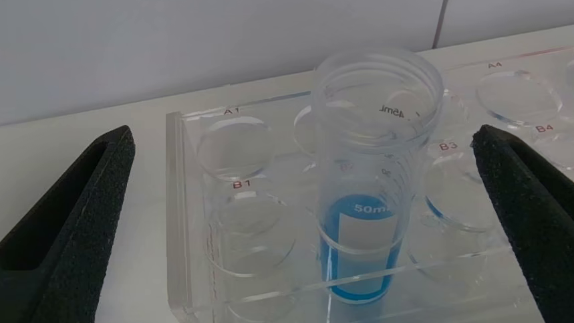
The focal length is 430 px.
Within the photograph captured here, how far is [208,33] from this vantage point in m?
0.268

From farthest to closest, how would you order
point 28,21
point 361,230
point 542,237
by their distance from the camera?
point 28,21 → point 361,230 → point 542,237

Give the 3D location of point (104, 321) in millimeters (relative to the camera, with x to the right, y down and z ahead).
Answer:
(-92, 81, 214)

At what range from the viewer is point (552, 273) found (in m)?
0.086

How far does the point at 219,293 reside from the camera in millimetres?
211

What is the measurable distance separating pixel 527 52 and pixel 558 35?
0.033 metres

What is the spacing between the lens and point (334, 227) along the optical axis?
0.132 meters

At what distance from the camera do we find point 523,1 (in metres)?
0.301

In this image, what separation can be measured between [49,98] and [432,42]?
270 millimetres

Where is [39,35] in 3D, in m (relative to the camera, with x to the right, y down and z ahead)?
(-0.147, -0.075, 0.246)

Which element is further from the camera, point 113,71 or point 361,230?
point 113,71

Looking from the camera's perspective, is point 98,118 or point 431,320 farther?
point 98,118

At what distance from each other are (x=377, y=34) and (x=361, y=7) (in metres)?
0.026

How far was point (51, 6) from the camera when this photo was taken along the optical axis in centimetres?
23.5

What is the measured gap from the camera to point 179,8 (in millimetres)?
251

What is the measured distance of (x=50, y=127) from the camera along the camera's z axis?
0.289 m

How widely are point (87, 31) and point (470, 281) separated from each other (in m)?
0.252

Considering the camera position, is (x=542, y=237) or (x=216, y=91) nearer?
(x=542, y=237)

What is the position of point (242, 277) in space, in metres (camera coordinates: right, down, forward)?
(-0.022, 0.057, 0.213)

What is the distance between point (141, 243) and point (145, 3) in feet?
0.453

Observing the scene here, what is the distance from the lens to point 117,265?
23.3cm

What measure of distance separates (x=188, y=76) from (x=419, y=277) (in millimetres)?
191

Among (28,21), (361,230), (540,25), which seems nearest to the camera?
(361,230)
